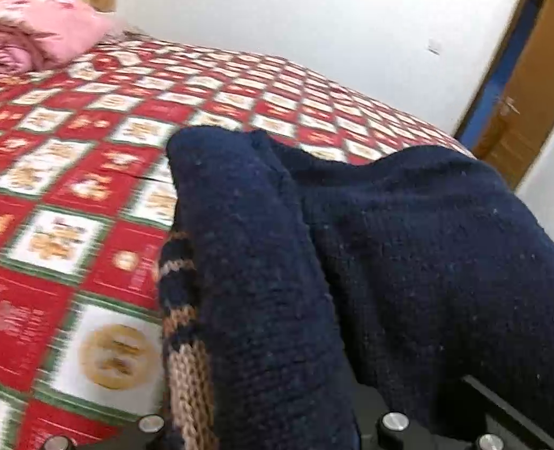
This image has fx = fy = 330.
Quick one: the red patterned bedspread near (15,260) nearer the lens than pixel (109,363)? Nope.
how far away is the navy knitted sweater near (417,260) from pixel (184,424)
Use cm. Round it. 10 centimeters.
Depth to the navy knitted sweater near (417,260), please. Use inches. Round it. 5 inches.
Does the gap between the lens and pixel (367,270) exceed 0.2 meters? Nope.
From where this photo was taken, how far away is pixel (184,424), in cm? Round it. 6 centimeters.
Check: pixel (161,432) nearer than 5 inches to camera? Yep.
